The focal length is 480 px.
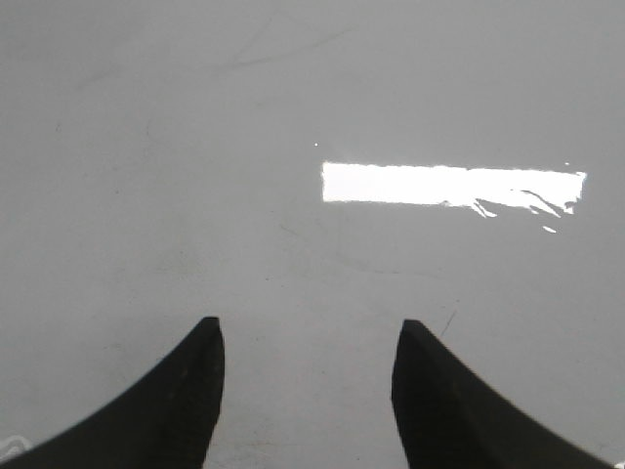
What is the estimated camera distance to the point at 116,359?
217 mm

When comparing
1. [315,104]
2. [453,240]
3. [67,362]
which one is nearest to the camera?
[67,362]

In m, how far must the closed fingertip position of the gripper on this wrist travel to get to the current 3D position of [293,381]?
0.11

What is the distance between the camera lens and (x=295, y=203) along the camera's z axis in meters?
0.24

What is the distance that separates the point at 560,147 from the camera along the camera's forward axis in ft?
0.86

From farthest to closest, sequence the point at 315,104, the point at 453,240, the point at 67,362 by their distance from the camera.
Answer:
the point at 315,104
the point at 453,240
the point at 67,362

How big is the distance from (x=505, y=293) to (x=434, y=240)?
0.04 m

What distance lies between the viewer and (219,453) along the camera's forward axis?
0.21 meters

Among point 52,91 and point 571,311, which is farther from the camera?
point 52,91

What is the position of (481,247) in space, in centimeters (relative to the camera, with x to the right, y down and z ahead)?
(8.4, 1.6, 24.1)

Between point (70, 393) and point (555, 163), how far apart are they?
261 millimetres

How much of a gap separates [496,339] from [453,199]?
7.1cm

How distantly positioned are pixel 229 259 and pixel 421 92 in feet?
0.46

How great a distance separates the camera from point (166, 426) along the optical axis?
0.228ft

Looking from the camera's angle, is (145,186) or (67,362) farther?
(145,186)

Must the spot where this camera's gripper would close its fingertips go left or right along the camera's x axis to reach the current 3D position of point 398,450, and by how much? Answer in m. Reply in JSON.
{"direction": "right", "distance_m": 0.037}

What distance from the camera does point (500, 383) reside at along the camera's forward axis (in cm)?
22.0

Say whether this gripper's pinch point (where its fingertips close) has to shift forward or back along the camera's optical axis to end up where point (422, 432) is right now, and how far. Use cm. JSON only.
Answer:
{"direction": "back", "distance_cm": 2.1}

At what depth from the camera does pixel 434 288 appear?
23.3 centimetres

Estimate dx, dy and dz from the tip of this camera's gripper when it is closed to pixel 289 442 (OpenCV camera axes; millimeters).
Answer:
(-10, 64, 92)

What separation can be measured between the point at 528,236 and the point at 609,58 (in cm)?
12.5

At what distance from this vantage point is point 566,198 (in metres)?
0.25

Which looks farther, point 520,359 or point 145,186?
point 145,186

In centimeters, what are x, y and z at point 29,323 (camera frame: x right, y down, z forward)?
(-12.8, 4.9, 22.0)

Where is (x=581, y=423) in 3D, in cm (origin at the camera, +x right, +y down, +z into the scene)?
(11.9, 9.2, 21.5)

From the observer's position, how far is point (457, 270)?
0.24 m

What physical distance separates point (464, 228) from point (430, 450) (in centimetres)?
16.7
